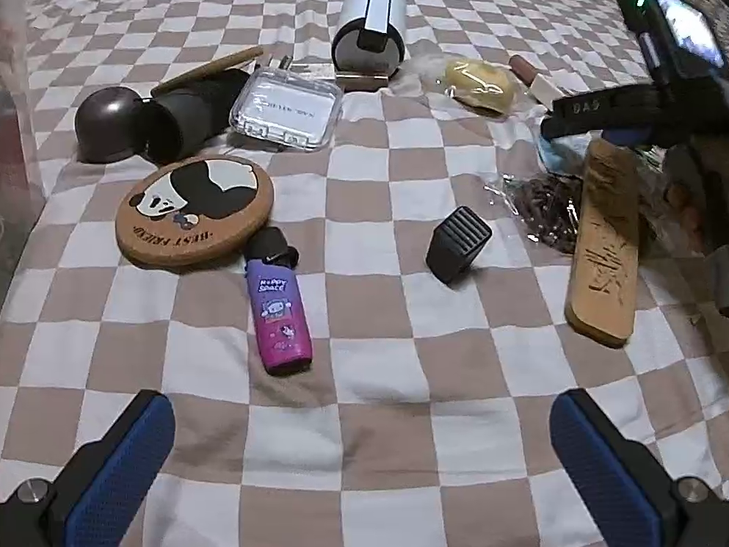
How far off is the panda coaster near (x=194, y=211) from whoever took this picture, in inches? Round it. Looks like 10 in.
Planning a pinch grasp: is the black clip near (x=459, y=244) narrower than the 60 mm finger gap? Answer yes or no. yes
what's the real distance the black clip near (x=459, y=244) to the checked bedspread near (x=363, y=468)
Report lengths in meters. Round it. About 0.12 m apart.
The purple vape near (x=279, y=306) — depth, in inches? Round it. I'd say 8 in.
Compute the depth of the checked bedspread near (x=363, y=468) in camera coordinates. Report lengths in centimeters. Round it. About 17 cm.
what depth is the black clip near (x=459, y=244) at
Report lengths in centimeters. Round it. The camera is 22 cm from the black clip near (x=459, y=244).
